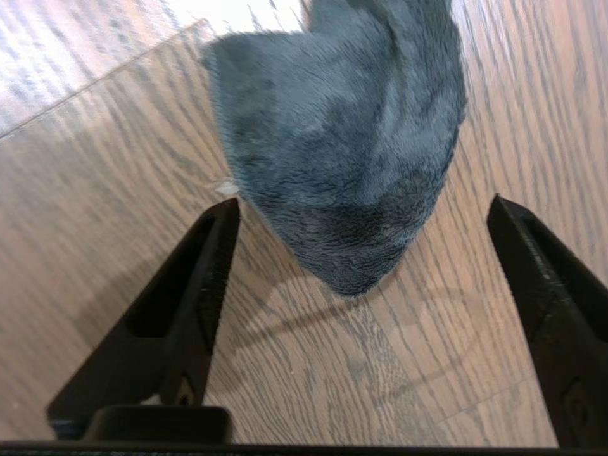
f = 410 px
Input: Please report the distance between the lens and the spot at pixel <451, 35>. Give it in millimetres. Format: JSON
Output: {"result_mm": 197}
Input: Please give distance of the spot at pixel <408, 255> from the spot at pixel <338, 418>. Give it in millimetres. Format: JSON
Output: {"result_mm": 129}
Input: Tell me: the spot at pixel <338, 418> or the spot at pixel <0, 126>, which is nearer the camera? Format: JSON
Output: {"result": "spot at pixel <0, 126>"}
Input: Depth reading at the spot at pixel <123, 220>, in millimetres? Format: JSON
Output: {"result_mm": 225}
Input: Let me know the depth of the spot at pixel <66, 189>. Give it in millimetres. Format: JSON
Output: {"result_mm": 218}
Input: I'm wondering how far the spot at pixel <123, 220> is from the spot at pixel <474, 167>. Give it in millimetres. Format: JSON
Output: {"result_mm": 198}
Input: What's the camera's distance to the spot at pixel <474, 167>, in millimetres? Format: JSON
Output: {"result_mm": 230}
